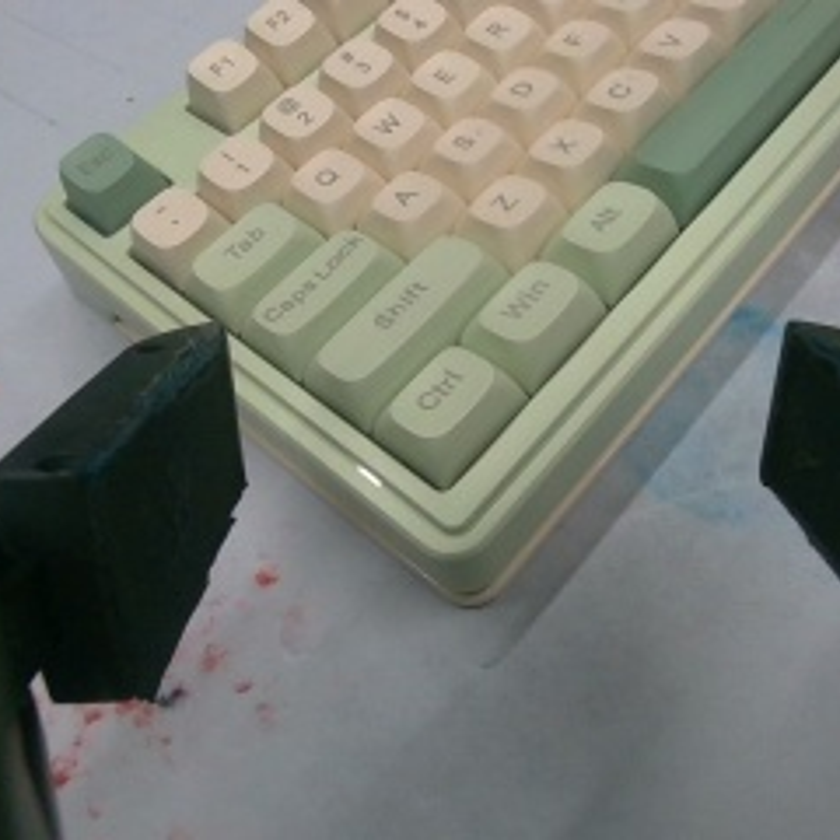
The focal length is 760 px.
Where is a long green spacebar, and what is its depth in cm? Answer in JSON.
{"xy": [694, 148], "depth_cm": 14.8}
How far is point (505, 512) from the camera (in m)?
0.126
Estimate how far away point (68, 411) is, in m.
0.082
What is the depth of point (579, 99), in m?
0.166
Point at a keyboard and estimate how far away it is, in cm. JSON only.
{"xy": [474, 197], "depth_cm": 15.6}
